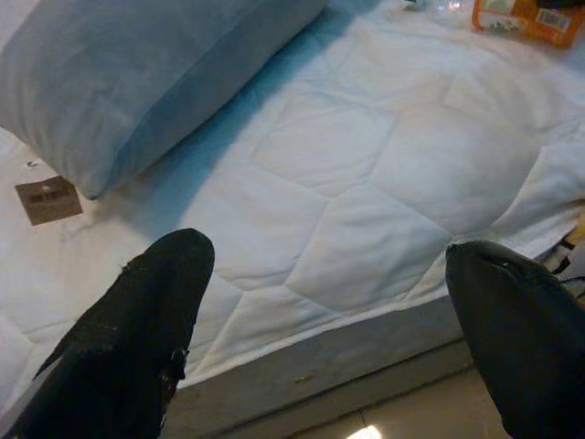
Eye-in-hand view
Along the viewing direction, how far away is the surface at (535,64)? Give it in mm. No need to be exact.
approximately 334 mm

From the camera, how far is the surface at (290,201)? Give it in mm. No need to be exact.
approximately 321 mm

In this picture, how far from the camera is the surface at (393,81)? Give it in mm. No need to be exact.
approximately 359 mm

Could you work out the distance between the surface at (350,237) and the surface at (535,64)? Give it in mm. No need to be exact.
approximately 233 mm

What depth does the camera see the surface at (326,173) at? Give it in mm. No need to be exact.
approximately 325 mm

